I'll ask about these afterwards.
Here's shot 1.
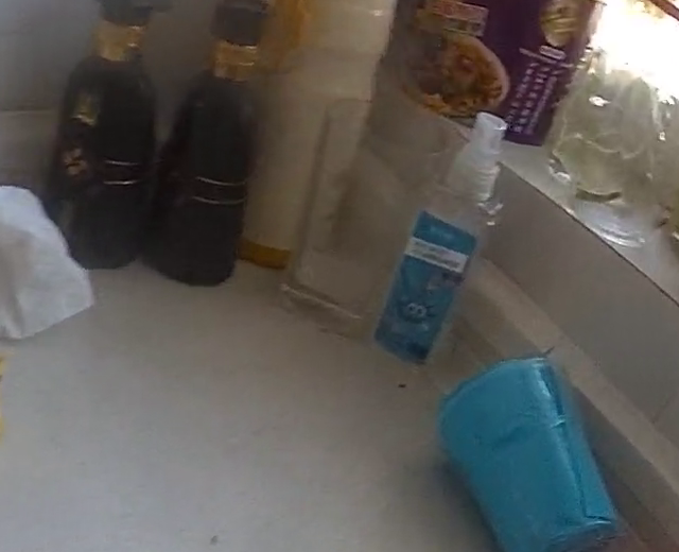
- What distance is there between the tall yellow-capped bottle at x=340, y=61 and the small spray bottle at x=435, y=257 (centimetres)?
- Around 11.5 centimeters
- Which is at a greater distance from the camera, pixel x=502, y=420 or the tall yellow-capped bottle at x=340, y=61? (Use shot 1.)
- The tall yellow-capped bottle at x=340, y=61
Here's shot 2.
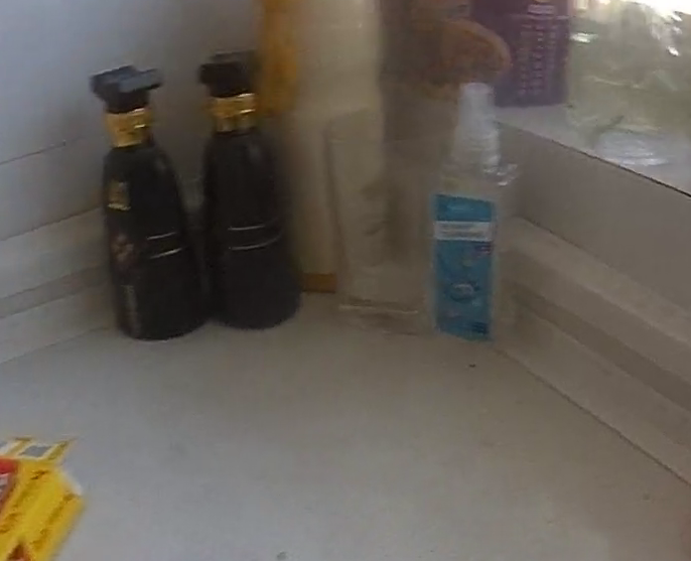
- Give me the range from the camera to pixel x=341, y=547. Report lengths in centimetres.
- Around 28.3 centimeters
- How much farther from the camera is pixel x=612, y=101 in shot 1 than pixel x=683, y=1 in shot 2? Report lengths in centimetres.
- 8.4 centimeters
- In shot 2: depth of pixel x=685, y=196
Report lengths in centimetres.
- Around 30.6 centimeters
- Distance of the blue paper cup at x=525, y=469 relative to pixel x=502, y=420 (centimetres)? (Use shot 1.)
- Around 2.3 centimeters
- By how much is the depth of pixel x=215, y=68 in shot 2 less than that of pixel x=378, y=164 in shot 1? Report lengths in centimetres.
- 7.8 centimeters
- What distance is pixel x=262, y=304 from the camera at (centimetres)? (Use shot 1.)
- Around 43.6 centimeters
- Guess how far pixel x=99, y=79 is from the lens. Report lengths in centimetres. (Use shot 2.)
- Around 38.6 centimeters
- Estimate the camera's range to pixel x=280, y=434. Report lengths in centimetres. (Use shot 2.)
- Around 34.8 centimeters
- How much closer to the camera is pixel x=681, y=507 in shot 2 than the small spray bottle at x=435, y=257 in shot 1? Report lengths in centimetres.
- 11.1 centimeters
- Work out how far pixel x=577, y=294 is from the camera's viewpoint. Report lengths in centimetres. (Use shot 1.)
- Around 38.7 centimeters
